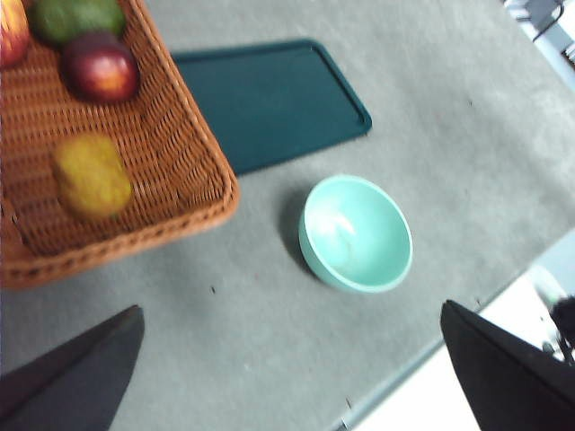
How far left or right of the fingertips is the teal bowl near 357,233? Tell me briefly. -> About 7.0 cm right.
Is the arm lined up on the dark flat plate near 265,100, give or take 2 cm? Answer yes or no. -> no
left or right of the gripper, the dark red fruit near 100,68? Tell me briefly. -> It's left for the dark red fruit near 100,68.
Check whether the green fruit near 76,18 lies right of the TCP. Answer yes or no. -> no
Quick sanity check: is the brown oval fruit closer than 40 cm to the end effector tips? Answer yes or no. -> yes
